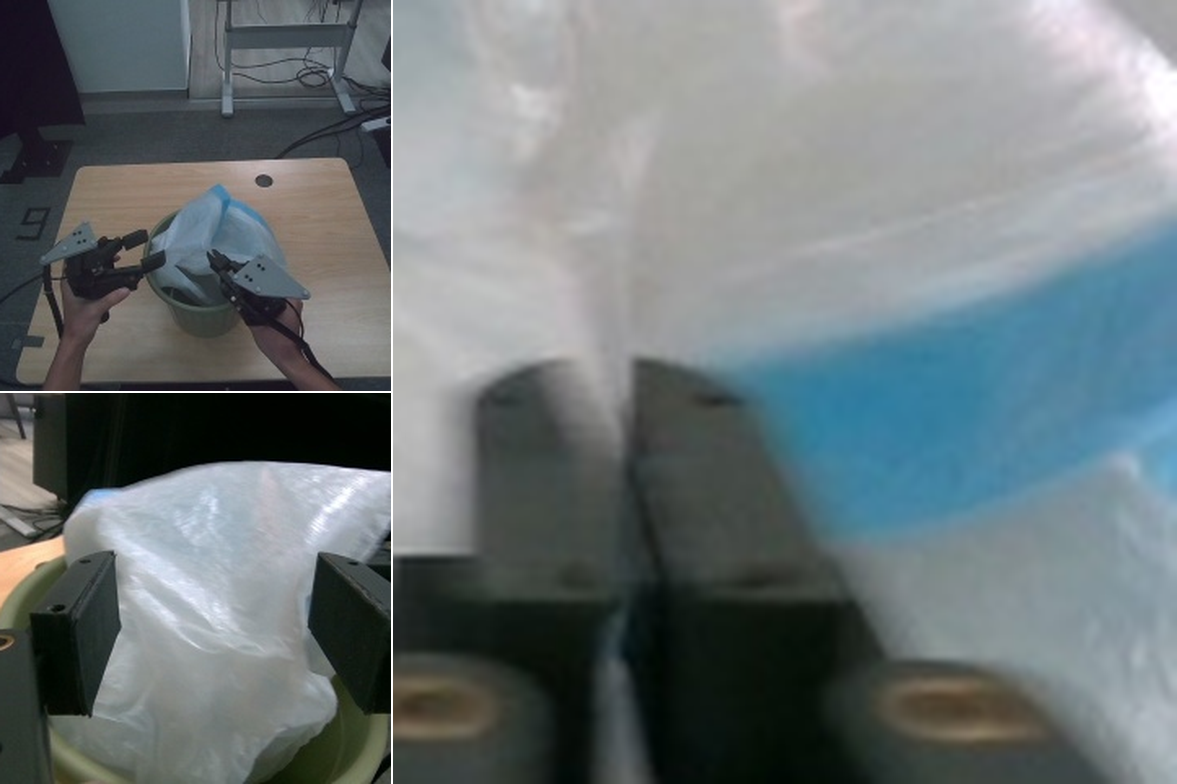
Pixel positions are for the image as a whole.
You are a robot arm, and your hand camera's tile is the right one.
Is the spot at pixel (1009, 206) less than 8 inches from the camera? yes
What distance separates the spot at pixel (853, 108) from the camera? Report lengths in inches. It's about 6 inches away.
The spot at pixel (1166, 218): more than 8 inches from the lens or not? no
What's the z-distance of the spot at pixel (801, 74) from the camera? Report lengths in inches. 6 inches from the camera.
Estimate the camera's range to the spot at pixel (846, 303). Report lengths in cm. 15 centimetres, roughly.
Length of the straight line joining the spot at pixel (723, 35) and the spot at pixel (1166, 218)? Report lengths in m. Roughly 0.05 metres.
